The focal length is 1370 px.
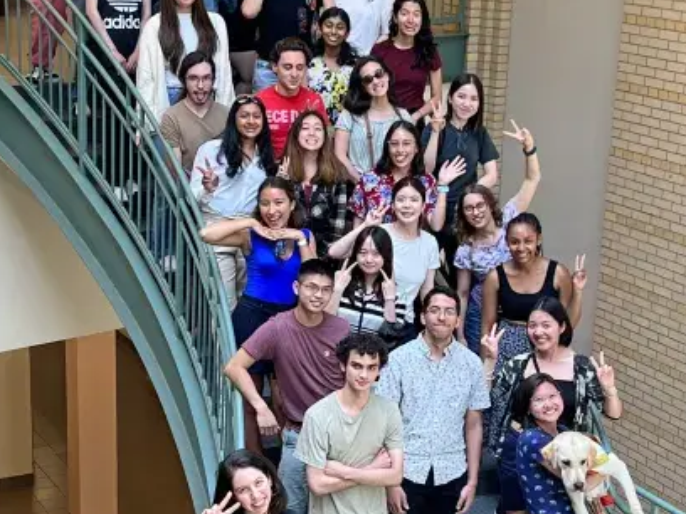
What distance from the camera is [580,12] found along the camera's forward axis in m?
11.2

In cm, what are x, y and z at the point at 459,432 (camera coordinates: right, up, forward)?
(57, -86, 666)

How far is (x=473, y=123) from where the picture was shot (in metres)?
8.34

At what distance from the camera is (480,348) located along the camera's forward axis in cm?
754

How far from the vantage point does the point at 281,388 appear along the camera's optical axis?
6617 millimetres

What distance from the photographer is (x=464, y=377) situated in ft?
21.7

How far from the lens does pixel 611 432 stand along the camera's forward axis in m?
11.0

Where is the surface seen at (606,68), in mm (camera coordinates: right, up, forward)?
(2107, 1514, 11041)

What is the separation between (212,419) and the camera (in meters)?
7.48

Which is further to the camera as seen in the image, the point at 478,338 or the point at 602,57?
the point at 602,57

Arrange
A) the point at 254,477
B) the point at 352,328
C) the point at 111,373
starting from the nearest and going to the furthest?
the point at 254,477 → the point at 352,328 → the point at 111,373

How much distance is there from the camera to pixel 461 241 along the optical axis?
301 inches

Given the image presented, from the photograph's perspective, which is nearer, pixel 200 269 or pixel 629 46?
pixel 200 269

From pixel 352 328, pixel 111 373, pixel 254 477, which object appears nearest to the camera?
pixel 254 477

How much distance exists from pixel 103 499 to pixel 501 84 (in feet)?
24.8

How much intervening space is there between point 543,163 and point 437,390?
18.1ft

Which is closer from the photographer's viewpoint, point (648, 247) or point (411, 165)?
point (411, 165)

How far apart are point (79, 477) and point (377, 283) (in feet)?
33.5

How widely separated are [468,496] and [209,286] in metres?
1.75

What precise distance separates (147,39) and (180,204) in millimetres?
1351

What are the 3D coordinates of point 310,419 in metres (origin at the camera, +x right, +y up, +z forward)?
(-0.15, -0.72, 6.05)

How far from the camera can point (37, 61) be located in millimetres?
9257

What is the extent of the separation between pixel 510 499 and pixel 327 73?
10.4 feet
